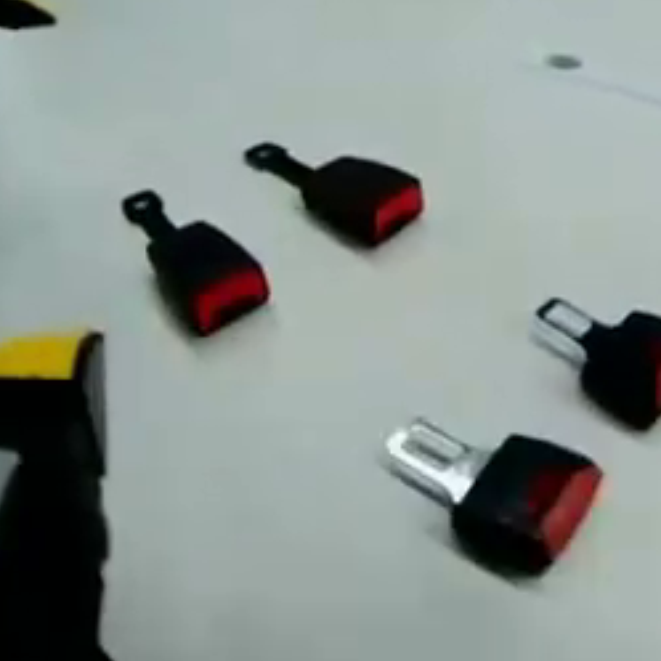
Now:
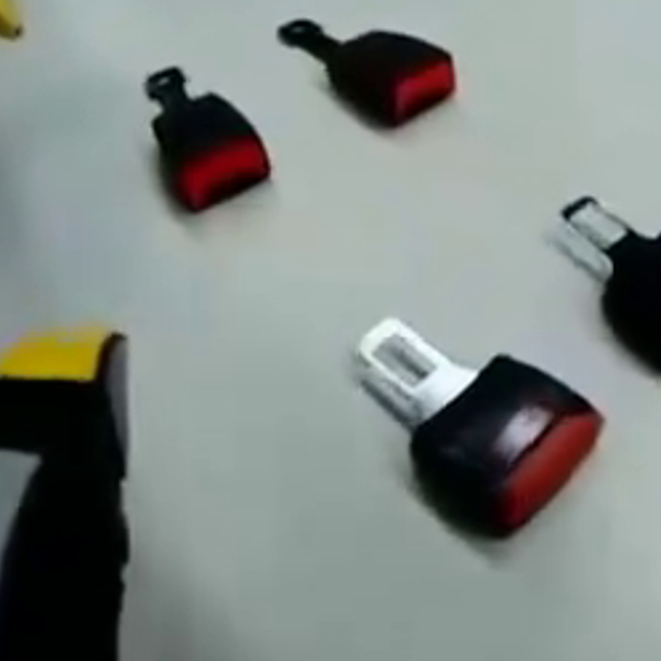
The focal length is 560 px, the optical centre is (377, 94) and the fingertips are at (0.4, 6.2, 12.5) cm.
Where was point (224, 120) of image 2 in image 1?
[219, 249]
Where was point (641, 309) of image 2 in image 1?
[616, 385]
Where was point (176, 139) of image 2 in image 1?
[174, 267]
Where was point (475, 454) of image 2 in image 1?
[505, 512]
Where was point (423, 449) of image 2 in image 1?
[465, 517]
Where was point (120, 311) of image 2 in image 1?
[142, 422]
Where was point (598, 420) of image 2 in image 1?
[600, 475]
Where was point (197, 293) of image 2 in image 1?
[220, 407]
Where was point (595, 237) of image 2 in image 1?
[568, 330]
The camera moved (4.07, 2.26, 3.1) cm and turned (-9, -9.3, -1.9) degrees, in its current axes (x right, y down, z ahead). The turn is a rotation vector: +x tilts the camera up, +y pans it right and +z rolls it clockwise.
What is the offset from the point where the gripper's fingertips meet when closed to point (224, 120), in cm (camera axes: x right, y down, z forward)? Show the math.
Same point in image 1: (219, 249)
Lens distortion: small
Without the rotation = (219, 249) rotated by (9, 9.3, 1.9) degrees = (314, 151)
Disparity in x = 314 − 224 = 90 px
Pixels from centre = 314 − 377 = -63 px
Depth = (focal length × move right − pixels from centre × move ahead) ÷ disparity = (560 × 4.07 − (-63) × 3.1) ÷ 90 = (2279.2 − (-195.3)) ÷ 90 = 2474.5 ÷ 90 = 27.5 cm
Right of the camera ≈ -7.8 cm
Down from the camera ≈ 1.3 cm
Offset = (right, down, depth) − fingertips = (-7.8, 1.3, 27.5) − (0.4, 6.2, 12.5) = (-8.2, -4.9, 15.0) cm
Between the fingers? no
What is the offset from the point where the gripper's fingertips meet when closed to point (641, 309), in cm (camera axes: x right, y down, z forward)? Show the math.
Same point in image 1: (616, 385)
Lens distortion: too large to triangulate
Depth by eye ≈ 17.7 cm
Right of the camera ≈ 9.6 cm
Down from the camera ≈ 7.8 cm
Offset = (right, down, depth) − fingertips = (9.6, 7.8, 17.7) − (0.4, 6.2, 12.5) = (9.2, 1.6, 5.2) cm
Between the fingers? no
